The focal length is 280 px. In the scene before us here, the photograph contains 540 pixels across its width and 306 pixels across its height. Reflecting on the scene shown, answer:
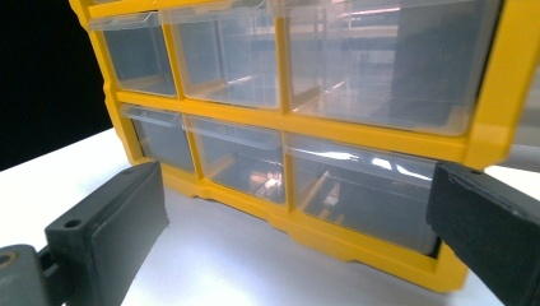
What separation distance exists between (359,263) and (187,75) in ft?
0.739

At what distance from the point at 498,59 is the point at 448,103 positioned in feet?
0.099

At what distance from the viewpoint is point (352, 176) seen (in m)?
0.211

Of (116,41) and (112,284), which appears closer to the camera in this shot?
(112,284)

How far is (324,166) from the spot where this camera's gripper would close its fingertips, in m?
0.115

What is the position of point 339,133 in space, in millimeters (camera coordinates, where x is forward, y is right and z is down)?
(186, 47, -13)

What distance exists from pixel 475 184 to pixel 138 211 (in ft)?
0.311

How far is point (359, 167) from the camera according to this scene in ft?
0.603

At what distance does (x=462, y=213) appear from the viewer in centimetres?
8.0

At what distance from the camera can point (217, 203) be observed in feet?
1.042

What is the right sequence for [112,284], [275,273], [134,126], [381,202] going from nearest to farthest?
[112,284] → [381,202] → [275,273] → [134,126]

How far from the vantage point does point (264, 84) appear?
0.215 m

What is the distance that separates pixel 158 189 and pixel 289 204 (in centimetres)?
17.4

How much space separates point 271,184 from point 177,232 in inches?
4.32

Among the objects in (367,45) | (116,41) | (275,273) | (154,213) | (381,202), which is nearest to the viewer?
(154,213)

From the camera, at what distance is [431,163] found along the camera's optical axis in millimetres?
163

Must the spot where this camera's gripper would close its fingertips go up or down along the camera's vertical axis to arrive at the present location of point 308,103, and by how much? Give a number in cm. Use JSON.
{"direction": "up", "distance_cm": 4.2}

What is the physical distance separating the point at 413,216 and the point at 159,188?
0.574 feet

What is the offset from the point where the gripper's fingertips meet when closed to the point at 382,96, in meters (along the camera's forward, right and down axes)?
(0.056, 0.060, -0.041)

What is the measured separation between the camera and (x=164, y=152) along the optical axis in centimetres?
34.9

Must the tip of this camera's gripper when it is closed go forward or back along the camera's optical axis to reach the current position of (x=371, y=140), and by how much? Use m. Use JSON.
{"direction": "forward", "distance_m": 0.063}

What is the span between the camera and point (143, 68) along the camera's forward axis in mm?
293

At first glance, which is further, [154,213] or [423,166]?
[423,166]

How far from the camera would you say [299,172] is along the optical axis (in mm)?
236

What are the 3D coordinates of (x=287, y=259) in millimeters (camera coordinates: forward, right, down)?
(238, 15, 92)

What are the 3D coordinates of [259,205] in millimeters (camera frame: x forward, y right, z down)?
(271, -10, 52)
